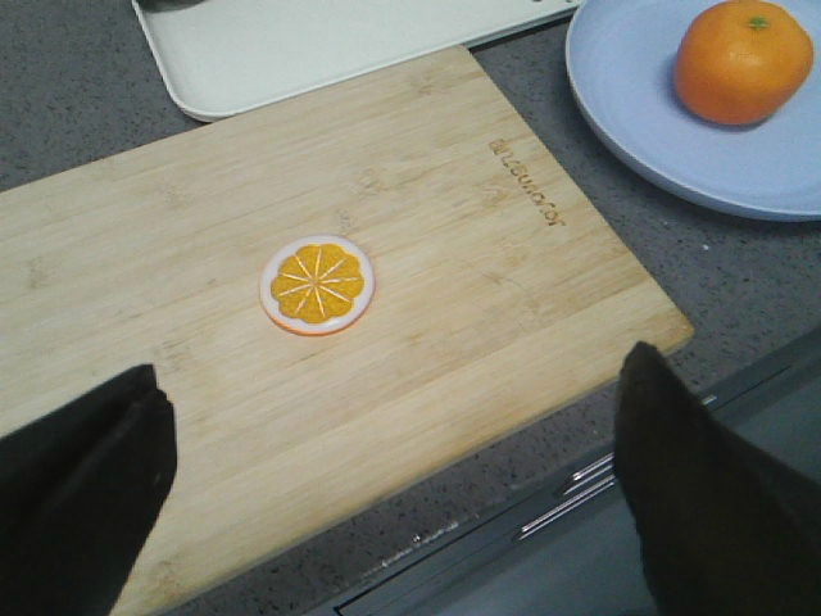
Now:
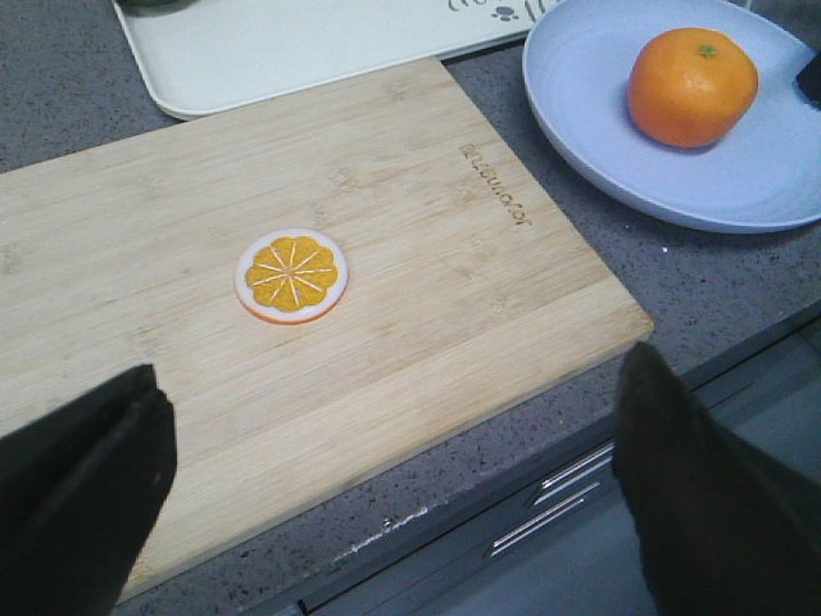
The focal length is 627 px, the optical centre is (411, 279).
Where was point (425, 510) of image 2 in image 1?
[455, 524]
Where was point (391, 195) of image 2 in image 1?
[417, 196]
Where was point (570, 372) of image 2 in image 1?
[605, 382]
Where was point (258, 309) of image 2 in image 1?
[284, 321]
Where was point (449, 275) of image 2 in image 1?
[478, 280]
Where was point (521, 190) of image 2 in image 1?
[553, 188]
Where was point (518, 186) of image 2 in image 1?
[551, 184]
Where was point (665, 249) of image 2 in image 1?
[706, 247]
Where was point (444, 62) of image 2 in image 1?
[472, 50]
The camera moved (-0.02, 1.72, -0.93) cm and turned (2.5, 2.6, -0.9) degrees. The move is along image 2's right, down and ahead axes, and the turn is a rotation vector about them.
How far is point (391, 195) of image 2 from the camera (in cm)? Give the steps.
Same point in image 1: (417, 196)
Lens distortion: small
Without the rotation = (417, 196) rotated by (-2.5, -2.6, 0.9) degrees = (390, 224)
Disparity in y = 224 - 195 = 29 px
Pixels from centre = 224 - 279 = -55 px
Depth = (focal length × move down - pixels from centre × move ahead) / disparity = (627 × 1.72 - (-55) × (-0.93)) / 29 = (1078.44 - 51.15) / 29 = 1027.29 / 29 = 35.4 cm
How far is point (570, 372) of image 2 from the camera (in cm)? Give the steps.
Same point in image 1: (605, 382)
Lens distortion: small
Without the rotation = (605, 382) rotated by (-2.5, -2.6, 0.9) degrees = (574, 412)
Disparity in y = 412 - 372 = 40 px
Pixels from centre = 412 - 279 = 133 px
Depth = (focal length × move down - pixels from centre × move ahead) / disparity = (627 × 1.72 - 133 × (-0.93)) / 40 = (1078.44 - (-123.69)) / 40 = 1202.13 / 40 = 30.1 cm
